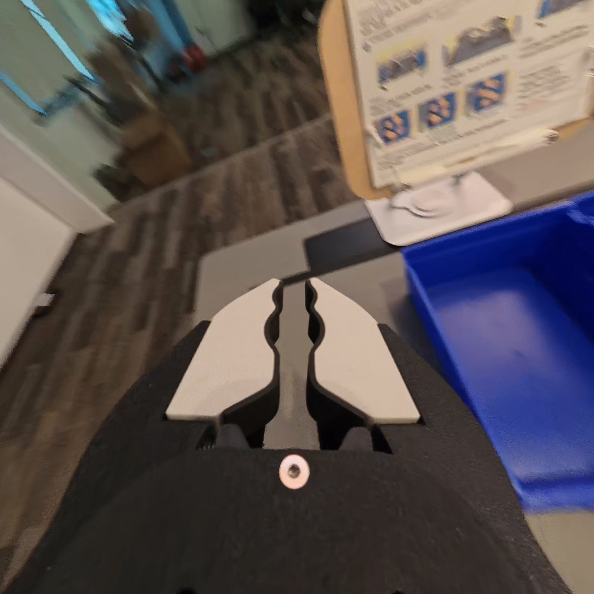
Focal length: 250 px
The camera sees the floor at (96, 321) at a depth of 184 centimeters.
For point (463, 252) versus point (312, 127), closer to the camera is point (463, 252).
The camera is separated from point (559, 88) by 31 centimeters.
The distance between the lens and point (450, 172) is 36 centimeters.
